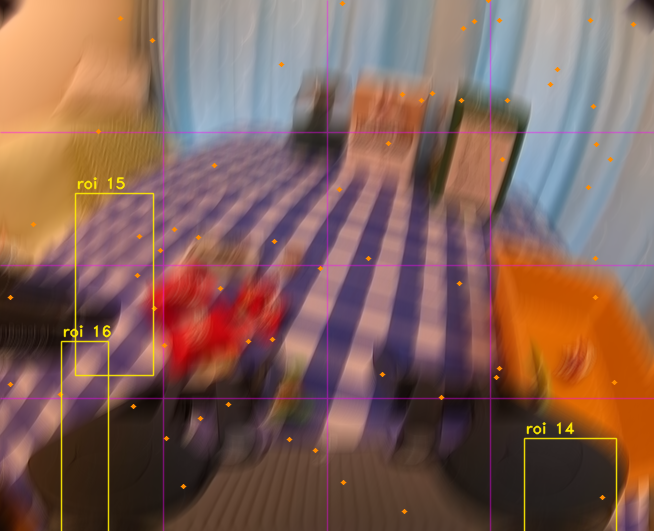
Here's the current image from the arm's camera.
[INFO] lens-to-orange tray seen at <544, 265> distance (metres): 0.285
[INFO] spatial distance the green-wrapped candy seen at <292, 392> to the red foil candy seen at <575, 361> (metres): 0.288
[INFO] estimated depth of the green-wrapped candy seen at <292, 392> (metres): 0.206
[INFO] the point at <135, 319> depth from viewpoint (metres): 0.253
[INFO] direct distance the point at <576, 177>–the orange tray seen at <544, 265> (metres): 0.554
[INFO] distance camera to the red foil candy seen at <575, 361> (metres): 0.234
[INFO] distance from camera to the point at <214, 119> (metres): 1.098
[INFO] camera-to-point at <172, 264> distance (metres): 0.318
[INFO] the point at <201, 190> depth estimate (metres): 0.450
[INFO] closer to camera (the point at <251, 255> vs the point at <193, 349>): point at <193, 349>
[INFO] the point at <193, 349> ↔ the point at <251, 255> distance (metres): 0.130
